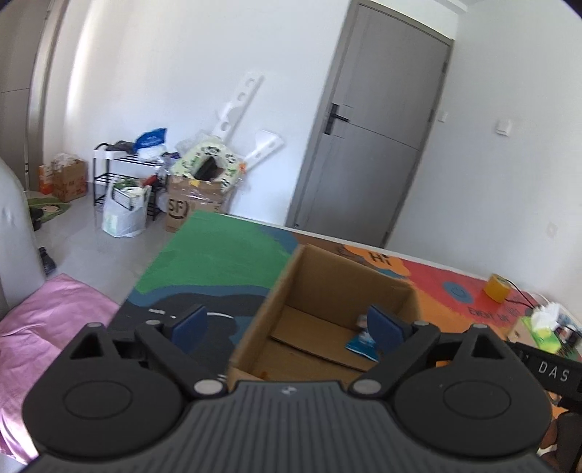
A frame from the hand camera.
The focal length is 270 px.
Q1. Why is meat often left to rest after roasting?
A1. Resting lets the juices settle back through the meat, so fewer run out when it is carved.

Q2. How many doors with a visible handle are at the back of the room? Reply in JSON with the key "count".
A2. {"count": 1}

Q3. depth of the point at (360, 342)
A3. About 31.4 centimetres.

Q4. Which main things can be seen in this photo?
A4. Open box, table, door, gripper, boxes on the floor

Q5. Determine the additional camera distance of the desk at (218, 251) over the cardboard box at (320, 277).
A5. About 12.3 centimetres.

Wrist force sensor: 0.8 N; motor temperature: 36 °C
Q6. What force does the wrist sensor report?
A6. 0.8 N

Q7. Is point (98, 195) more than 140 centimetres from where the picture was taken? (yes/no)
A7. Yes.

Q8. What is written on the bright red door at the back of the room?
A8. The door at the back is grey, not bright red, and no writing can be seen on it.

